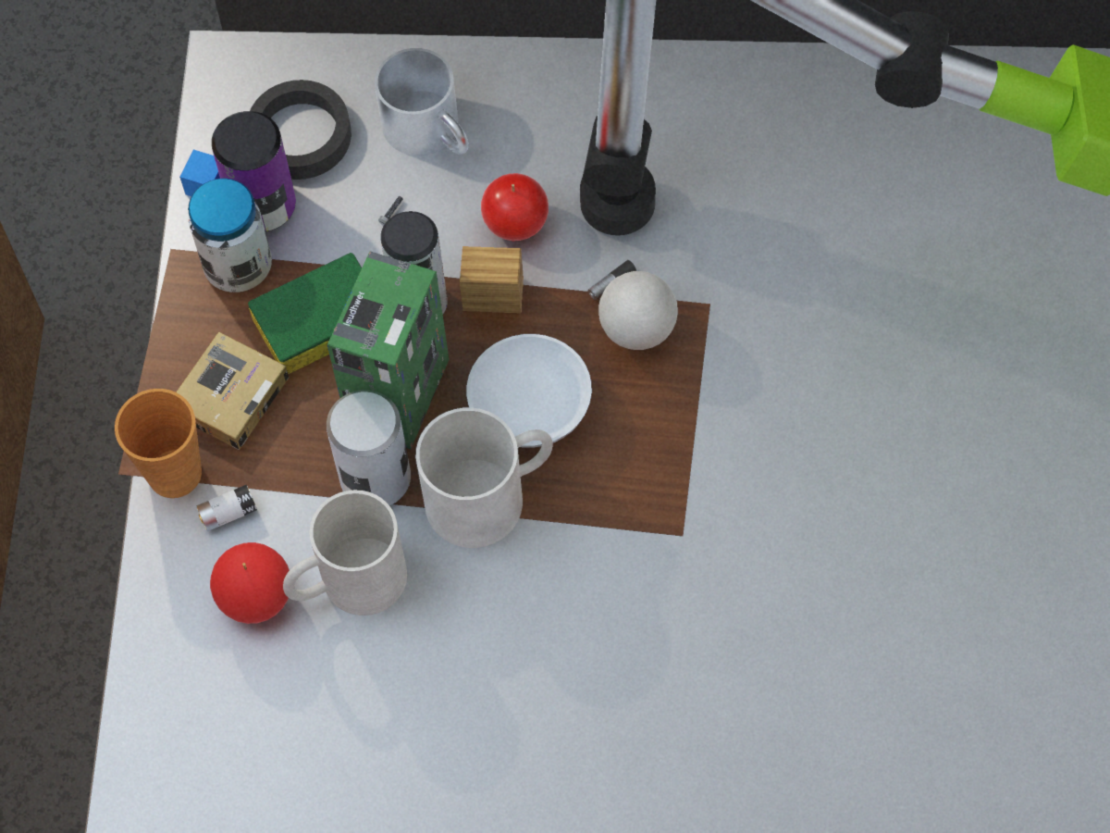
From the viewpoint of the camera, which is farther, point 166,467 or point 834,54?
point 834,54

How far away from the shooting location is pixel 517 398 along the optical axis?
7.502ft

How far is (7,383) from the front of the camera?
2.929 meters

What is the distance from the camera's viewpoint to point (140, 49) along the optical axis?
10.742ft

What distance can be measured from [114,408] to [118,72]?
1.655 feet

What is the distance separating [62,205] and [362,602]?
118.9 centimetres

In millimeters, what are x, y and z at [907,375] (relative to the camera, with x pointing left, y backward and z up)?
(-333, -2291, 39)

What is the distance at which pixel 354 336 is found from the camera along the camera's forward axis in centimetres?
213.0

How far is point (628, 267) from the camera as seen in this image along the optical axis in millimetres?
2334

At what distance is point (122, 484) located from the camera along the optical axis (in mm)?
2990

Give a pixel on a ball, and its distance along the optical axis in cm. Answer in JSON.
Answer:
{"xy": [637, 310], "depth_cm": 224.9}

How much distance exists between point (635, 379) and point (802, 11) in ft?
1.430

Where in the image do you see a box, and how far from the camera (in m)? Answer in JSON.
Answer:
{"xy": [392, 338], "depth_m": 2.128}

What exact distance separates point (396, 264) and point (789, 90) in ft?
1.653

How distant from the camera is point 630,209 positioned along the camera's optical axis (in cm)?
233.8

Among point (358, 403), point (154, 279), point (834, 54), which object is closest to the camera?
point (358, 403)

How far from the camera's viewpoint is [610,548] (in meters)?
2.222

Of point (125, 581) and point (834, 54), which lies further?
point (834, 54)

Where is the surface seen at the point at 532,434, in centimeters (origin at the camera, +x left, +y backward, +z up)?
(2.0, -217.1, -1.6)
